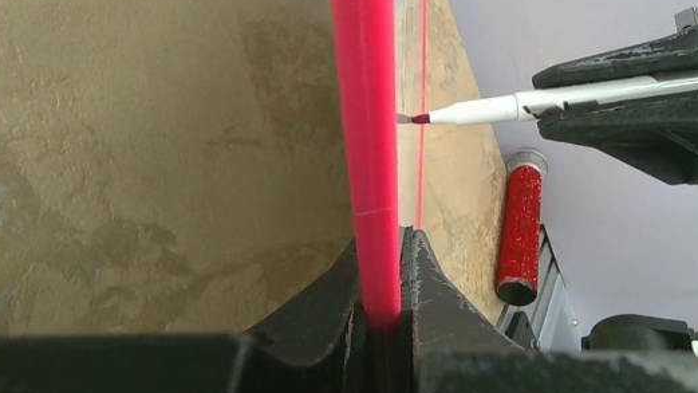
To find the marker @ [519, 106] in a copy of this photo rotated 180 degrees, should you look on the right or left?
Answer: left
After a pan to centre the marker @ [519, 106] that stops halfway, on which side of centre does the marker @ [519, 106] remain, left or right?
Answer: right
For someone behind the camera facing the same way, is the red glittery tube @ [516, 281] on their right-hand side?
Answer: yes
If every pixel's y were replaced by height minus y, which side would the red glittery tube @ [516, 281] land on, right or left?
Answer: right
